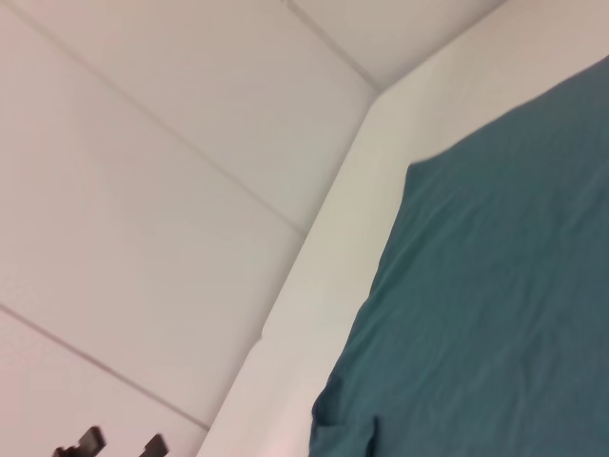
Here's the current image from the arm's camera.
Need to know if the spot at [104, 231] is further from the camera than the spot at [233, 75]. Reply YES or NO.
Answer:
NO.
Need to know if the spot at [83, 155] is further from the camera than the spot at [439, 264]. Reply YES or NO.
Answer:
YES.
Need to know if the spot at [357, 325] is further from the camera than the spot at [428, 315]. Reply YES or NO.
Answer:
YES.
Taking depth into account, what's the distance between the spot at [439, 264] and the spot at [357, 325], in cm?
Answer:
13
Camera-to-spot at [25, 353] range, in cm?
Answer:
81
In three-dimensional space, how far apart are the spot at [233, 75] and the spot at [83, 155], in cm?
Answer:
32
